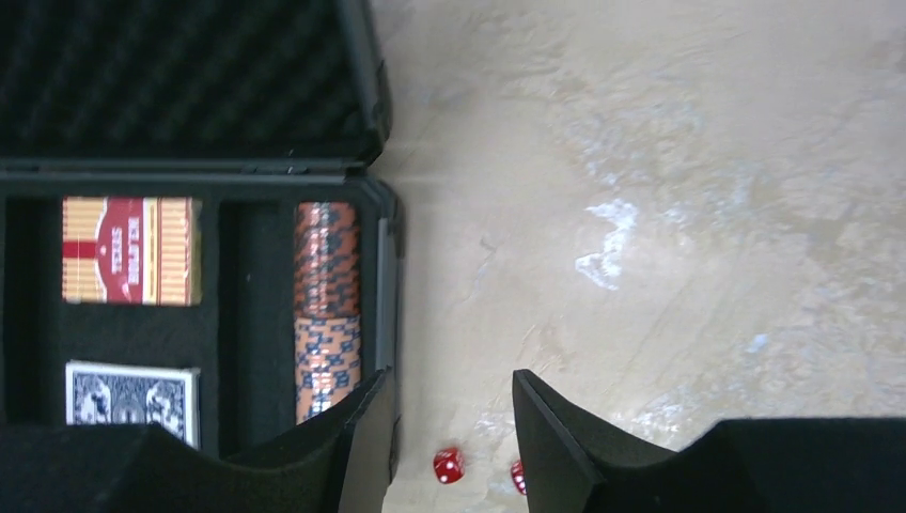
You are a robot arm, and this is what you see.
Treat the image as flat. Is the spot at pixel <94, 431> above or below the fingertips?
Below.

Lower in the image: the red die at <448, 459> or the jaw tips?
The red die at <448, 459>.

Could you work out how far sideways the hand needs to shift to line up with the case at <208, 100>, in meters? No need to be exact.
Left: 0.14m.

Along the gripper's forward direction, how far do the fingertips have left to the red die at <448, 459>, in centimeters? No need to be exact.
Approx. 6cm.

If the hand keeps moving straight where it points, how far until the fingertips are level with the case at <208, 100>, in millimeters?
Approx. 183mm.

